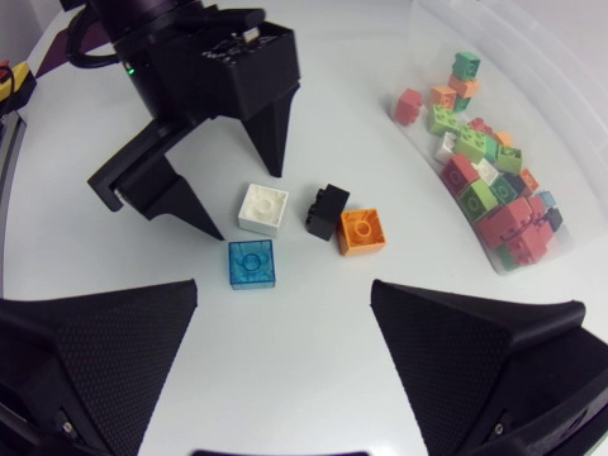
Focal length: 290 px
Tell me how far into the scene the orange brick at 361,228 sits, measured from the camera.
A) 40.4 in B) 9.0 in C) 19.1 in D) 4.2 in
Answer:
B) 9.0 in
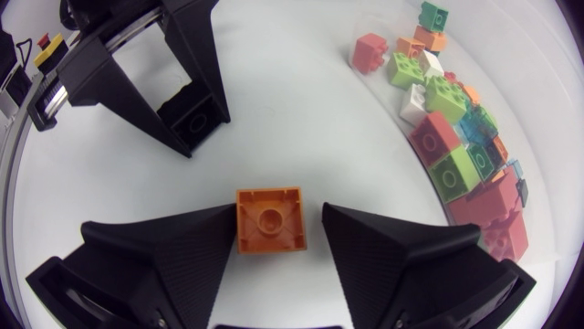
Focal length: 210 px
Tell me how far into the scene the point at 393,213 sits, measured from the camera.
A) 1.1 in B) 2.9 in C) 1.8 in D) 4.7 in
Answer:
D) 4.7 in
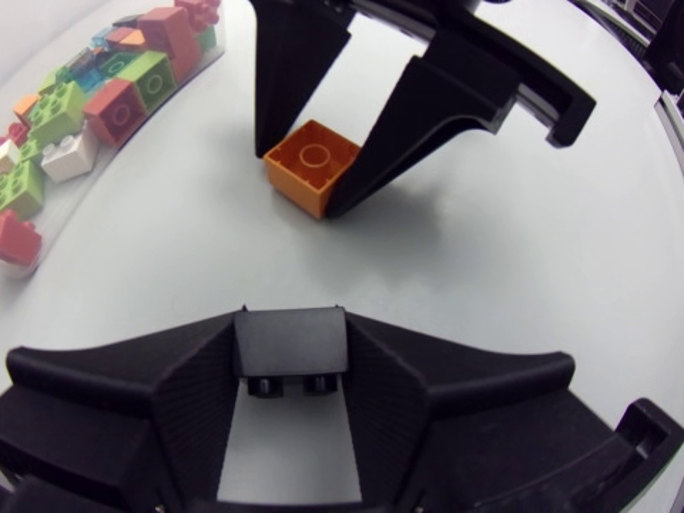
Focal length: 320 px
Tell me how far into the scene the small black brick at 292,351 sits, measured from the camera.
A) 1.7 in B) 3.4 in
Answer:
B) 3.4 in
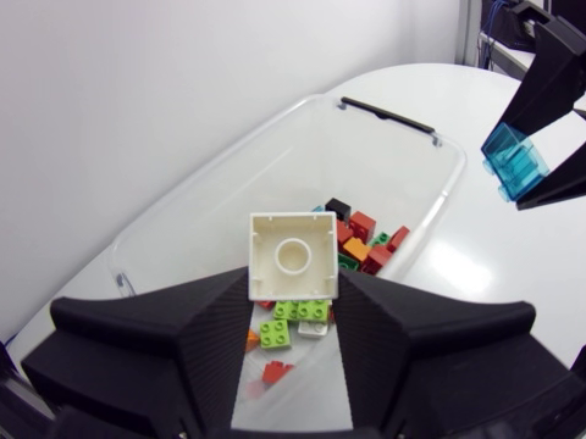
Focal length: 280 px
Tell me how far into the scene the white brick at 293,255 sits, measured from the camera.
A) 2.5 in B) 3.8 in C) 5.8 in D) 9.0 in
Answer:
B) 3.8 in
